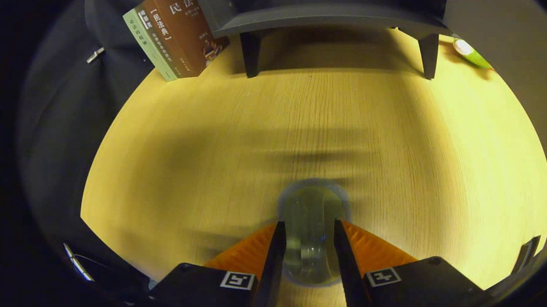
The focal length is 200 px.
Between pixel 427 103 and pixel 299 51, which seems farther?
pixel 299 51

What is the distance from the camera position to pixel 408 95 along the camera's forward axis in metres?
0.238

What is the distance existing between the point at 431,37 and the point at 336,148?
0.250 meters

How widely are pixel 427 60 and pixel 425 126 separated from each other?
134mm

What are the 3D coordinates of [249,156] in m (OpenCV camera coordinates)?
(-0.030, 0.004, 0.248)

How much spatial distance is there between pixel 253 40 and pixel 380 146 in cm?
27.2

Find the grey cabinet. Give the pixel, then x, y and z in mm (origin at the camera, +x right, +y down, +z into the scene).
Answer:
(314, 12), at (44, -209, 190)

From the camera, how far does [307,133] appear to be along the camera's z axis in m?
0.246

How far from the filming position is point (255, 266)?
9.5cm

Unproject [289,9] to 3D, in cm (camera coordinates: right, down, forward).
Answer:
(1.1, -23.4, 21.1)

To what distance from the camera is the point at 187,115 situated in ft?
1.059

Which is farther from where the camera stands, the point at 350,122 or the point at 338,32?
the point at 338,32

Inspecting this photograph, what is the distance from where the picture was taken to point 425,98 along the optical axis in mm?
228

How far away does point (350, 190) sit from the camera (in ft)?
0.644

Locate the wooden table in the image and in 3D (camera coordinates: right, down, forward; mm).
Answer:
[187,158], at (-126, 9, 271)

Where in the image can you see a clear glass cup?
(311, 206)

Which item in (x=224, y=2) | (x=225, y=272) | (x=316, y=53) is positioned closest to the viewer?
(x=225, y=272)

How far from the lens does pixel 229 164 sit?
0.817ft

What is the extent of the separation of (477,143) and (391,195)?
17.7 cm

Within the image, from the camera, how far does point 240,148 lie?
0.845ft
